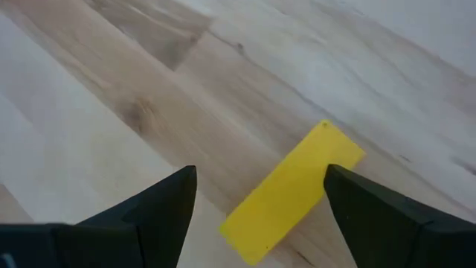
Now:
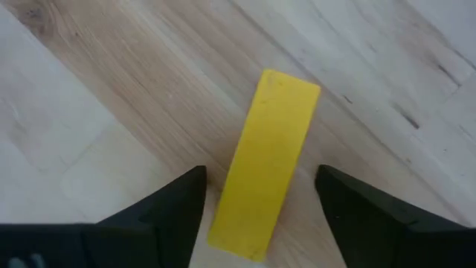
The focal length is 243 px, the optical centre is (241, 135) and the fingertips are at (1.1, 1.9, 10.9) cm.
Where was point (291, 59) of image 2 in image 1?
[345, 127]
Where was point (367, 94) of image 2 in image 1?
[425, 152]
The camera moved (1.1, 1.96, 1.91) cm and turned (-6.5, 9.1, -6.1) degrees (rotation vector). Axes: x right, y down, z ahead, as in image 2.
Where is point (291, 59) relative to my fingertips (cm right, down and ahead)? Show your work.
In image 1: (345, 127)
Lens distortion: small
Corrected for the turn = (345, 127) rotated by (6.5, -9.1, 6.1) degrees = (304, 109)
Parallax in y = 109 − 59 = 50 px
Pixels from centre = 109 − 135 = -26 px
Depth = (focal length × move down − pixels from centre × move ahead) ÷ parallax = (243 × 1.96 − (-26) × 1.91) ÷ 50 = (476.28 − (-49.66)) ÷ 50 = 525.94 ÷ 50 = 10.5 cm
Right of the camera = (x − centre x) × depth ÷ focal length = (291 − 241) × 10.5 ÷ 243 = 2.2 cm
Down from the camera = (y − centre y) × depth ÷ focal length = (59 − 135) × 10.5 ÷ 243 = -3.3 cm
From the fingertips = (right, down, depth) − fingertips = (2.2, -3.3, 10.5) − (1.1, 1.9, 10.9) = (1.1, -5.2, -0.4) cm
Between the fingers? no
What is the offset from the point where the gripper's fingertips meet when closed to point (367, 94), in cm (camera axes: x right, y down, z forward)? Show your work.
In image 1: (425, 152)
Lens distortion: small
Corrected for the turn = (425, 152) rotated by (6.5, -9.1, 6.1) degrees = (369, 140)
Parallax in y = 140 − 94 = 46 px
Pixels from centre = 140 − 135 = 5 px
Depth = (focal length × move down − pixels from centre × move ahead) ÷ parallax = (243 × 1.96 − 5 × 1.91) ÷ 46 = (476.28 − 9.55) ÷ 46 = 466.73 ÷ 46 = 10.1 cm
Right of the camera = (x − centre x) × depth ÷ focal length = (367 − 241) × 10.1 ÷ 243 = 5.2 cm
Down from the camera = (y − centre y) × depth ÷ focal length = (94 − 135) × 10.1 ÷ 243 = -1.7 cm
From the fingertips = (right, down, depth) − fingertips = (5.2, -1.7, 10.1) − (1.1, 1.9, 10.9) = (4.1, -3.6, -0.8) cm
Between the fingers? no
